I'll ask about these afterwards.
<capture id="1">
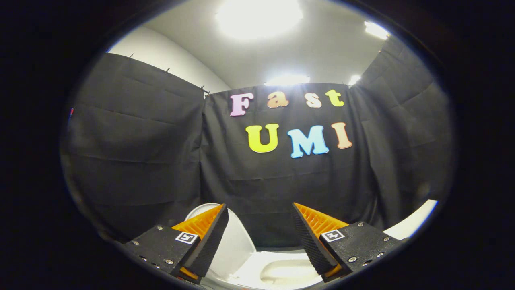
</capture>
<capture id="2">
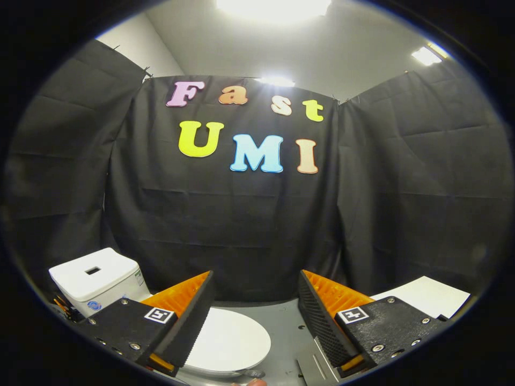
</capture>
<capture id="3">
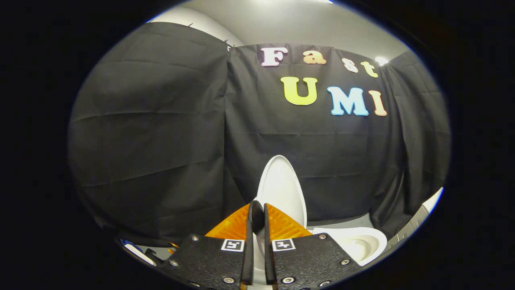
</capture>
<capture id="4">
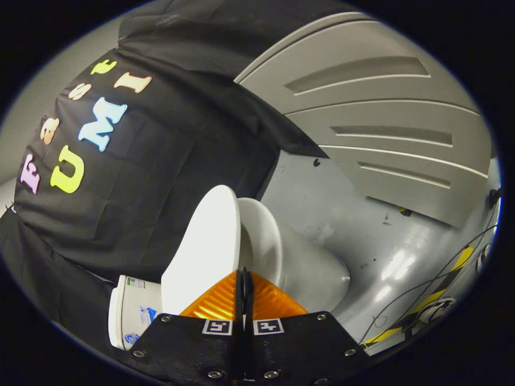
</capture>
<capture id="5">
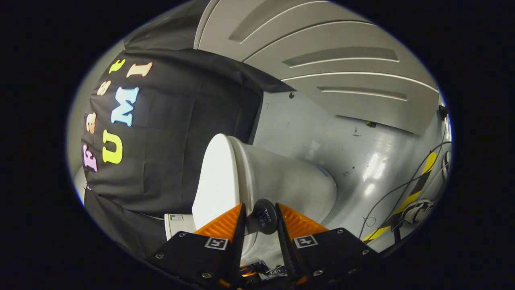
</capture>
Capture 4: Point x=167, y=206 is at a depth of 965 mm.
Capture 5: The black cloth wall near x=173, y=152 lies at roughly 874 mm from the camera.
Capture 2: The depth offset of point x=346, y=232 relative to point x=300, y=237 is -184 mm.
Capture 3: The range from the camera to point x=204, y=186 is 794 mm.
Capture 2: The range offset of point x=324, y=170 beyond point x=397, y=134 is 488 mm.
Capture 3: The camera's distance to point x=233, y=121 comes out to 1031 mm.
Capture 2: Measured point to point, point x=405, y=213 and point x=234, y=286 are 1204 mm apart.
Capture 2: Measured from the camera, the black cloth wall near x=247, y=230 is 1128 mm away.
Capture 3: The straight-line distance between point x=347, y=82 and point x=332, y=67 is 234 mm.
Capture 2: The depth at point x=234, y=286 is 1069 mm.
